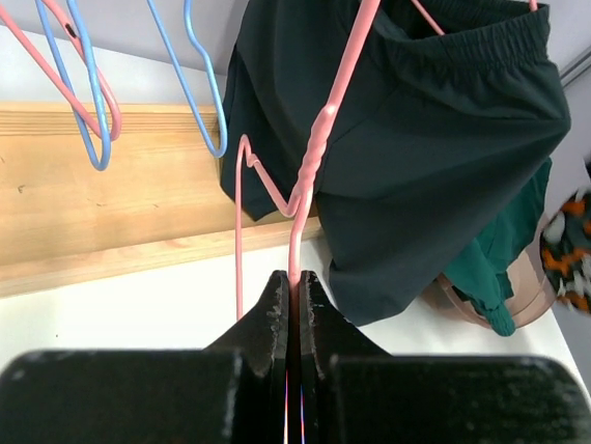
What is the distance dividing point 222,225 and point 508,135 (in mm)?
394

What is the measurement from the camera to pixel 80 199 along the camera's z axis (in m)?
0.53

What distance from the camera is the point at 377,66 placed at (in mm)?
434

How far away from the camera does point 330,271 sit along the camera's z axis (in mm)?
625

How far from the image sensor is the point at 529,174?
1.219 ft

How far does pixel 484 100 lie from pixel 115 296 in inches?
18.30

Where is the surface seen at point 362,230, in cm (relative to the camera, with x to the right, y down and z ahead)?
(9.4, 1.2, 56.0)

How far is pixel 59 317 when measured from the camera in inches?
17.88

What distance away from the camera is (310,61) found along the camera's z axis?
0.50m

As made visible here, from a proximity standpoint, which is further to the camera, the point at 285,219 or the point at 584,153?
the point at 584,153

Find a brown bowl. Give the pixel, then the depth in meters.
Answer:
(459,304), 0.599 meters

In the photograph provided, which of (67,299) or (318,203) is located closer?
(67,299)

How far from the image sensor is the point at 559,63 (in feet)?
2.91

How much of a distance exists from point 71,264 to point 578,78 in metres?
1.06

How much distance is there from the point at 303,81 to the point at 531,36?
26.4 centimetres

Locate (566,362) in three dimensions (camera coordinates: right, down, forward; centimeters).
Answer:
(54.4, 28.1, 77.9)

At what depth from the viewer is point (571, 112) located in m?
0.90

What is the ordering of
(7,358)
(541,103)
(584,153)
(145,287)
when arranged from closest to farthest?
(541,103)
(7,358)
(145,287)
(584,153)
